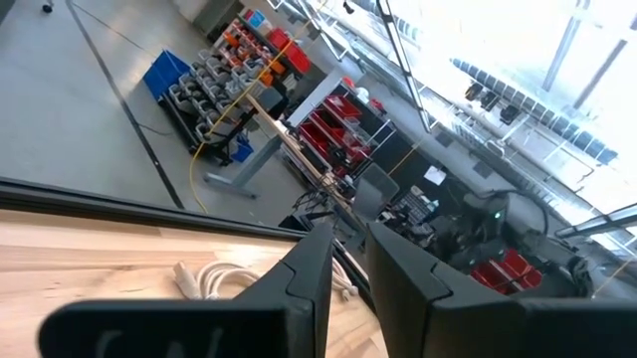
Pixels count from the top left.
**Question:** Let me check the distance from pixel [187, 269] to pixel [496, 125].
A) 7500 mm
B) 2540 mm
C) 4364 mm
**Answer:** C) 4364 mm

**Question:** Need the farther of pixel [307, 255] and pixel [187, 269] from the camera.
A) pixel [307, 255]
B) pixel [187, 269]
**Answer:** B) pixel [187, 269]

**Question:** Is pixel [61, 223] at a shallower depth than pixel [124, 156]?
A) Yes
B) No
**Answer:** A) Yes

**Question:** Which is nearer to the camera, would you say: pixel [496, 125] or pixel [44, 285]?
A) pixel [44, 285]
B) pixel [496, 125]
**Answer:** A) pixel [44, 285]

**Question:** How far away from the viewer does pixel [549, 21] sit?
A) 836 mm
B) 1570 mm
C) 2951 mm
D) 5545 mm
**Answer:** C) 2951 mm

